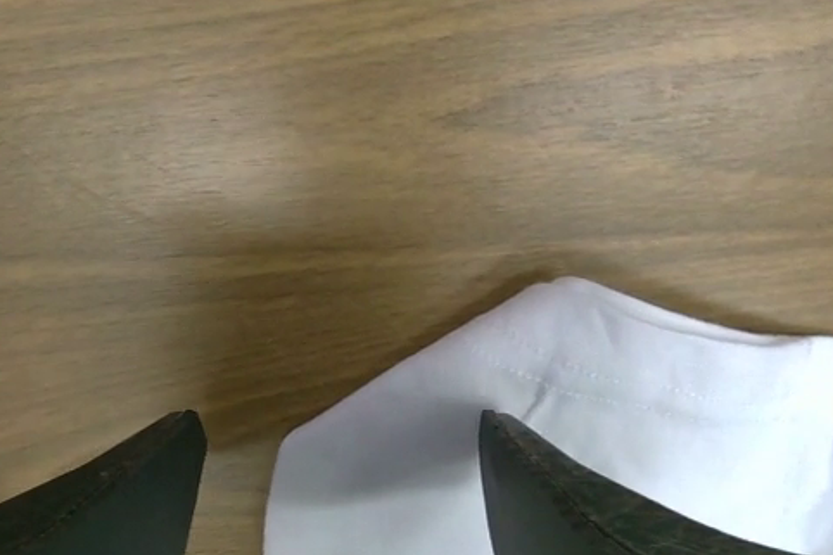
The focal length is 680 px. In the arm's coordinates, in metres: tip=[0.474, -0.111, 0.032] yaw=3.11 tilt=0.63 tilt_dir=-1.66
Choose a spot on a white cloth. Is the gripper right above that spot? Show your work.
White cloth: at (778, 440)
Spot straight below the gripper: (339, 404)
Error right in the image: about 0.109 m
Error up in the image: about -0.012 m
Image right, in the arm's axes = (cos(yaw), sin(yaw)) = (cos(3.11), sin(3.11)) = (-1.000, 0.032)
Image up, in the arm's axes = (-sin(yaw), cos(yaw)) = (-0.032, -1.000)
Move = error right * image right + error up * image up = 0.109 * (-1.000, 0.032) + (-0.012) * (-0.032, -1.000) = (-0.109, 0.015) m
Goal = tip + move = (0.474, -0.111) + (-0.109, 0.015) = (0.365, -0.096) m
Length of the move = sqrt((-0.109)^2 + 0.015^2) = 0.110 m
Lined up (within 0.02 m)? 0.110 >= 0.02, so no
